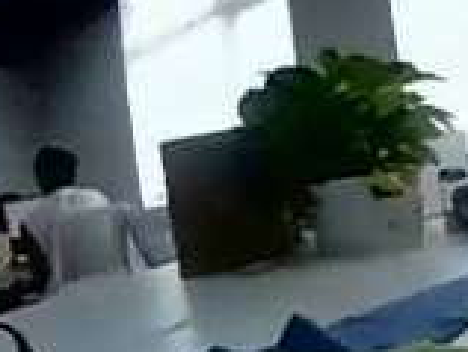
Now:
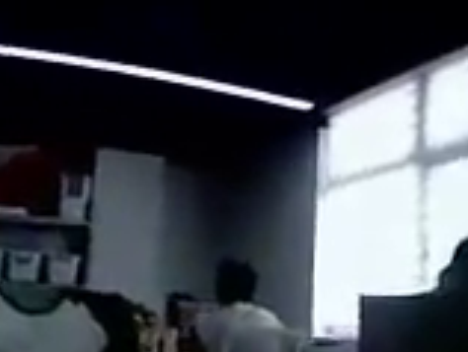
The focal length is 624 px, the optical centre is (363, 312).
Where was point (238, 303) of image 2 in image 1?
[61, 189]
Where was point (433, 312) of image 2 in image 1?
[238, 145]
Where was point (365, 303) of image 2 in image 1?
[167, 149]
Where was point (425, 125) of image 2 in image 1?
out of view
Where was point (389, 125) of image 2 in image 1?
out of view
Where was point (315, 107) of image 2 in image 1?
out of view
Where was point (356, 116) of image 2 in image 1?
out of view
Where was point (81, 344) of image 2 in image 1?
out of view
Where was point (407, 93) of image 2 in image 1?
out of view
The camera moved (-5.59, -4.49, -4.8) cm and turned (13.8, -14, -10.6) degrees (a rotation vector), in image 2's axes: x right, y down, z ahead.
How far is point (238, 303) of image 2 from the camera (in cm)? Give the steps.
Same point in image 1: (61, 189)
Lens distortion: too large to triangulate
Estimated depth: about 322.4 cm
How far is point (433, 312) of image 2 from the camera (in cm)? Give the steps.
Same point in image 1: (238, 145)
Lens distortion: too large to triangulate
Estimated depth: about 118.6 cm
